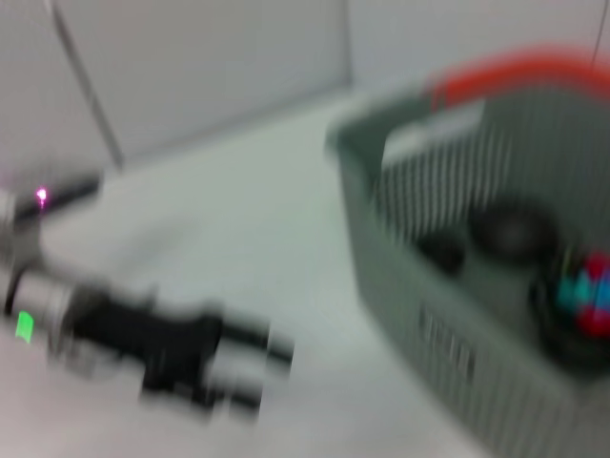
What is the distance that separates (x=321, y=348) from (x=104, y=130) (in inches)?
17.34

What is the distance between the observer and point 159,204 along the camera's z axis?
0.73 m

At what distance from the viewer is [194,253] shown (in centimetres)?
64.9

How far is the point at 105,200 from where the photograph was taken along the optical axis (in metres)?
0.75

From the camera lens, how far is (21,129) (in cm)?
71.9

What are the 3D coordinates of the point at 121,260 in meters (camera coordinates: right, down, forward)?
(-0.214, 0.033, 0.654)

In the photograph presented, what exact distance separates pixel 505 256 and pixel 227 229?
0.31 meters

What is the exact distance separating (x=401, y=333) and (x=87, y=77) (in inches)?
20.14

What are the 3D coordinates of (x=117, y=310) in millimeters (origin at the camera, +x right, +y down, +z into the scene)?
(-153, 63, 458)

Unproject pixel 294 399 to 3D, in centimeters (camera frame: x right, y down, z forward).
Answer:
(-1.4, 14.3, 49.0)

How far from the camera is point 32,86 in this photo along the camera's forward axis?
0.69 metres

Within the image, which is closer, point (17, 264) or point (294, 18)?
point (17, 264)

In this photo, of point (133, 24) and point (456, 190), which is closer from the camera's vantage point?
point (456, 190)

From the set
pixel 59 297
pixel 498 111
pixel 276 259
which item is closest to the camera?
pixel 59 297

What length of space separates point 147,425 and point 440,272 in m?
0.30

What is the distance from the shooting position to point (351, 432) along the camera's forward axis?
18.15 inches

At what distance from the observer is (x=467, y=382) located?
1.260 feet

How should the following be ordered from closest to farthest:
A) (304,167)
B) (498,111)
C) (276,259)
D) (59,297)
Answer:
(59,297) < (498,111) < (276,259) < (304,167)

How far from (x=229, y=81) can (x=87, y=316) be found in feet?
1.46

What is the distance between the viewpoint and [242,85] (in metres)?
0.81

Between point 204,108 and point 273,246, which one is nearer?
point 273,246

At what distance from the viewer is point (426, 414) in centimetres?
46.5

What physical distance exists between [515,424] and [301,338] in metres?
0.23
